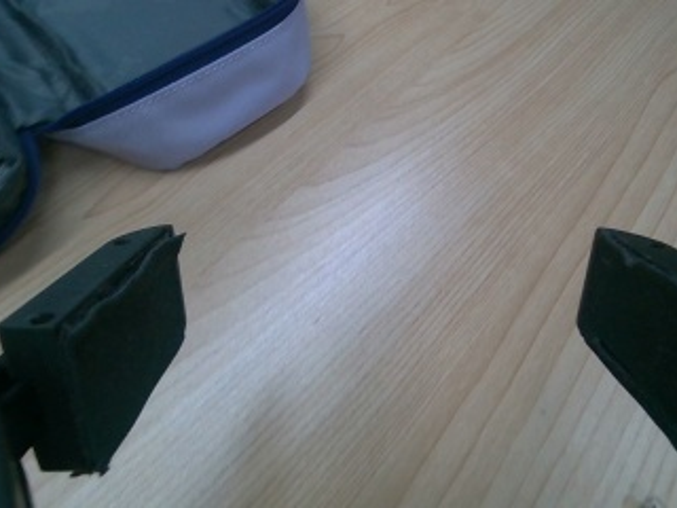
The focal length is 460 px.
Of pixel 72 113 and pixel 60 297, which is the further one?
pixel 72 113

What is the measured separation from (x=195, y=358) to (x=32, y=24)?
0.621 ft

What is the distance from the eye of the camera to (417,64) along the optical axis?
0.784 ft

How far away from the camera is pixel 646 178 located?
21.6cm

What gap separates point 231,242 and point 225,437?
7.4 centimetres

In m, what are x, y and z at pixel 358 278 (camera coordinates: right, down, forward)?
(0.008, 0.010, 0.183)

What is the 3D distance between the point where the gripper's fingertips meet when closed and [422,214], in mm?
92

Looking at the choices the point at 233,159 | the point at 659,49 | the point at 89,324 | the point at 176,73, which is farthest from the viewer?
the point at 659,49

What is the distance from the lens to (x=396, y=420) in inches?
6.32

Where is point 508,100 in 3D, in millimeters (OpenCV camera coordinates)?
(87, -79, 232)

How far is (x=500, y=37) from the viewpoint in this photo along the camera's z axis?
0.253 meters

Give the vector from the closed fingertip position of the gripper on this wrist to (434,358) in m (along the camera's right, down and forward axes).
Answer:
(0.023, 0.037, 0.060)

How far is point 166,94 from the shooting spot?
178mm

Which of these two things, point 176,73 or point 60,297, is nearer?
point 60,297

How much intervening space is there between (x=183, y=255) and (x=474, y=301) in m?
0.117

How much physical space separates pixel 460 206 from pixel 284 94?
9.3 centimetres

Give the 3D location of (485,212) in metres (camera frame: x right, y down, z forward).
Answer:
(0.065, -0.018, 0.201)

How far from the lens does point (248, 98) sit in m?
0.194

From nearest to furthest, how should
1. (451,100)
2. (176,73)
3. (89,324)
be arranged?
(89,324) < (176,73) < (451,100)

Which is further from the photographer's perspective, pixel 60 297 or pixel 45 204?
pixel 45 204

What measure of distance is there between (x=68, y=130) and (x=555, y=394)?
0.209m

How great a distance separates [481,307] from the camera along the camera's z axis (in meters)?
0.181

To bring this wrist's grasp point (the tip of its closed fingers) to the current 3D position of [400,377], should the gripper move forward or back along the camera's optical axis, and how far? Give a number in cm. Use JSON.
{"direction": "forward", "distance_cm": 5.6}

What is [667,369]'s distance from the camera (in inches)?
2.86

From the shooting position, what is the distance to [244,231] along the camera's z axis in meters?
0.190

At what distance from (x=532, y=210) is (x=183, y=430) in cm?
16.7

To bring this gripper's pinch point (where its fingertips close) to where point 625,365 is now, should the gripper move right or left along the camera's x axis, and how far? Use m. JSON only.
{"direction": "right", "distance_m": 0.039}
